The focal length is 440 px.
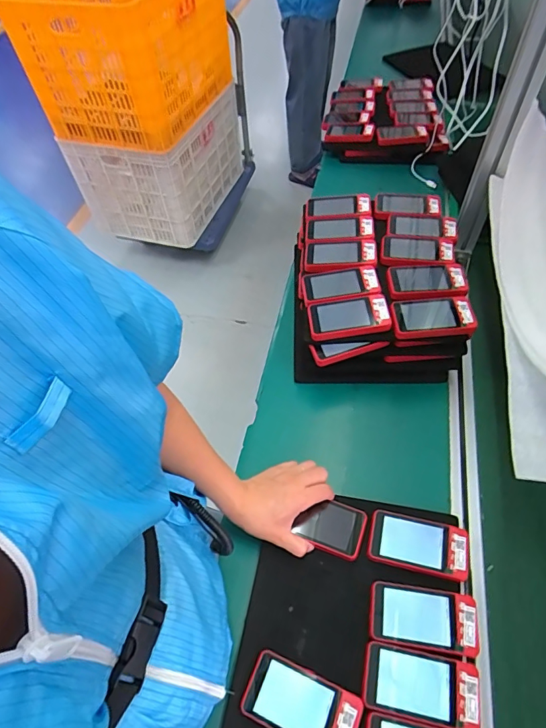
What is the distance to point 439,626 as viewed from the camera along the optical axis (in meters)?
0.484

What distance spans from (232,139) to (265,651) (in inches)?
77.60

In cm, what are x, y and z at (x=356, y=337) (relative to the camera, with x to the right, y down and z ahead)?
(12.7, -4.0, 65.2)

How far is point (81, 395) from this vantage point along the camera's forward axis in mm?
246

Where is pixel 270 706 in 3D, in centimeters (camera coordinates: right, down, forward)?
(-0.2, 36.4, 45.4)

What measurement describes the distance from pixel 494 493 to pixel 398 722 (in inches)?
12.86

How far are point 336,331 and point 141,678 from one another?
0.472 m

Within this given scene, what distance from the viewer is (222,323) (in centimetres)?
185.1

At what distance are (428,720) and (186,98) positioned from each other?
1748 millimetres

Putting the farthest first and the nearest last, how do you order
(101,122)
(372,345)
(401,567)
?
(101,122)
(372,345)
(401,567)

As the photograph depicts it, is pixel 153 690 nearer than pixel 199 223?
Yes

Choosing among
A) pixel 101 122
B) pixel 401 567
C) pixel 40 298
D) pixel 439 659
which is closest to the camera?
pixel 40 298

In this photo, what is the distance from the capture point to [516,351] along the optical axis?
0.556 m

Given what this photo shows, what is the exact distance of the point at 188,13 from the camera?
1.398 meters

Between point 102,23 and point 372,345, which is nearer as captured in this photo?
point 372,345

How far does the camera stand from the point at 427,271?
710mm

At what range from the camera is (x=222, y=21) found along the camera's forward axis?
1.546 meters

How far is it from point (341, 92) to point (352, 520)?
1190mm

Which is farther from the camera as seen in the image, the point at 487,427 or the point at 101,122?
the point at 101,122

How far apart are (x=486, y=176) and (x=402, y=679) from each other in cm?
77.1

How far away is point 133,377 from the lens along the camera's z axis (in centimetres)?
27.4

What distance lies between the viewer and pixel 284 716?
0.449m

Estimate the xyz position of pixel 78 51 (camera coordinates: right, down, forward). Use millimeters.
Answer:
(-577, -932, 1342)
